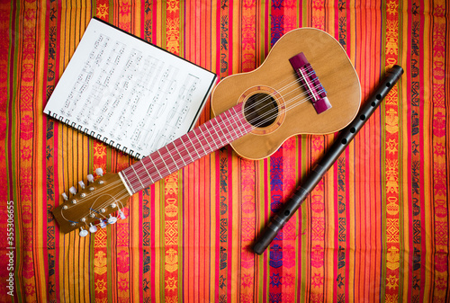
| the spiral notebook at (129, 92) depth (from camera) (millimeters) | 727 |
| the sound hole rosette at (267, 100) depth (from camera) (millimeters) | 672 |
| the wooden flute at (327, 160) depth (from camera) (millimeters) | 716 |
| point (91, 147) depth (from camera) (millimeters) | 736 |
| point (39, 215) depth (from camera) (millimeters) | 728 |
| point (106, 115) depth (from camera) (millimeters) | 724 |
